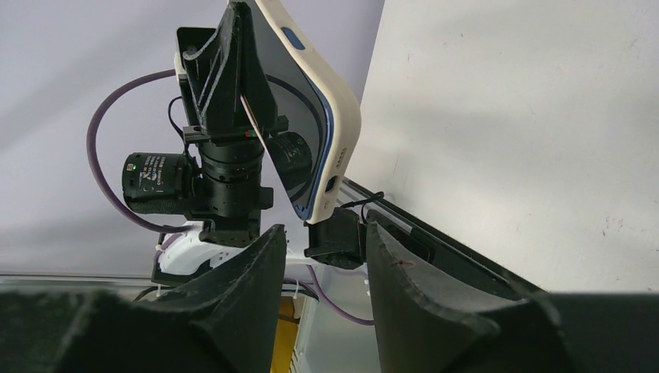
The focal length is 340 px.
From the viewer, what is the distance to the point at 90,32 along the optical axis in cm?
58.5

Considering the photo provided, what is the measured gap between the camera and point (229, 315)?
6.1 centimetres

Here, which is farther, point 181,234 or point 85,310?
point 181,234

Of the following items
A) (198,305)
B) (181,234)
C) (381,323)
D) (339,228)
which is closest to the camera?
(198,305)

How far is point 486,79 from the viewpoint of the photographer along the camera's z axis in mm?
411

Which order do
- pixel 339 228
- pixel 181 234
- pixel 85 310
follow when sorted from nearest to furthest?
pixel 85 310 → pixel 181 234 → pixel 339 228

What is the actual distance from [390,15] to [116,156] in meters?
0.61

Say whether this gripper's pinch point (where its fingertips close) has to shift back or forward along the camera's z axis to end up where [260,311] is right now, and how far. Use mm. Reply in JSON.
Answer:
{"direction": "back", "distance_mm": 62}

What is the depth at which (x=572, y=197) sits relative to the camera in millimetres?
297

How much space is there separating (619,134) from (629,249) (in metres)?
0.09

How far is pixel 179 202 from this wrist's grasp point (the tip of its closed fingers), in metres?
0.20

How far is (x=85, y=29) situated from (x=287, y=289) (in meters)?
0.66

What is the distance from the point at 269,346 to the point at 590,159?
0.32m

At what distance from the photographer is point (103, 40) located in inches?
23.39

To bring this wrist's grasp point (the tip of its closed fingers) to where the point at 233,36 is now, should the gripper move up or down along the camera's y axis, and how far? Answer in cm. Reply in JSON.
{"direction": "up", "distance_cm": 10.7}

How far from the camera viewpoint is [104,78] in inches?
23.96

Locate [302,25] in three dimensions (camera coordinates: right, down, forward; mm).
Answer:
(-57, -340, 690)

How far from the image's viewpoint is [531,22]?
36.3 cm

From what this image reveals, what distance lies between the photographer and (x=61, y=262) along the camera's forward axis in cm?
66.0

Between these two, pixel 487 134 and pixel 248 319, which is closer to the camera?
pixel 248 319

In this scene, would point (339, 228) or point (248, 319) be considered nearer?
point (248, 319)

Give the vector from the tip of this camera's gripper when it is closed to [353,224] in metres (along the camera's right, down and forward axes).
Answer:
(0.037, 0.035, 0.351)

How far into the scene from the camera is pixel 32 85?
58.0cm

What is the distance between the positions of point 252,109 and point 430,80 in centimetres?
37.7

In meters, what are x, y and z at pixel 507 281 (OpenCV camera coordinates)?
(0.184, 0.095, 0.345)

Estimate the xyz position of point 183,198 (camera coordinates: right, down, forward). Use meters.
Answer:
(-0.131, 0.008, 0.298)

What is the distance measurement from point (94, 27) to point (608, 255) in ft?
2.59
